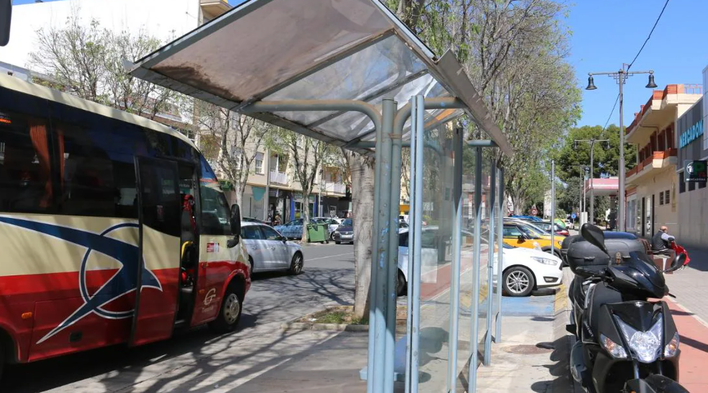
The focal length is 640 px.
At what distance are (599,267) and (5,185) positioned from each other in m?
5.20

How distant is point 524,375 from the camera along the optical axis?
6.46 m

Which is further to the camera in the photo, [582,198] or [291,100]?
[582,198]

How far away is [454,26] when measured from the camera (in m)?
15.6

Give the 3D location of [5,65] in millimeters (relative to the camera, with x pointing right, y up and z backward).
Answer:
(-12430, 4656, -22926)

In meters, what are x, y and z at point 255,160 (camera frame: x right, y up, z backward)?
(-7.13, 2.59, -46.43)

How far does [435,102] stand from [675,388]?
2056 millimetres

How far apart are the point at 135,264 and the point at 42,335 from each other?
1271 mm

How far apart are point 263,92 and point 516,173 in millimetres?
31692

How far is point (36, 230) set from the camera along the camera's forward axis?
232 inches

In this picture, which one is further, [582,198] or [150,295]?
[582,198]

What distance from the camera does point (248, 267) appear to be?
31.8ft

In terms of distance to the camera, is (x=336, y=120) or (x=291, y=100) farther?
(x=336, y=120)

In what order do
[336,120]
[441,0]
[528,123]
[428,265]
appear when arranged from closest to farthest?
[428,265] < [336,120] < [441,0] < [528,123]

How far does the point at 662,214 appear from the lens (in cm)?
3932

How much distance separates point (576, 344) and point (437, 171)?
6.38 feet

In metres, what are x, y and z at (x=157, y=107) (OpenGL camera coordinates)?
(-6.91, 3.15, -22.55)

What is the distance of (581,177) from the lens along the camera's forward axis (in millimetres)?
69109

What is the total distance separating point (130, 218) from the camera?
7.02 m

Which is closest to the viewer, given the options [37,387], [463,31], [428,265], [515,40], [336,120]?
[428,265]

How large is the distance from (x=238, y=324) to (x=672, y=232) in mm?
32241

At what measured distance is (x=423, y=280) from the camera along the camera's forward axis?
11.8ft

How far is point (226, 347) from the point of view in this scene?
27.5 ft
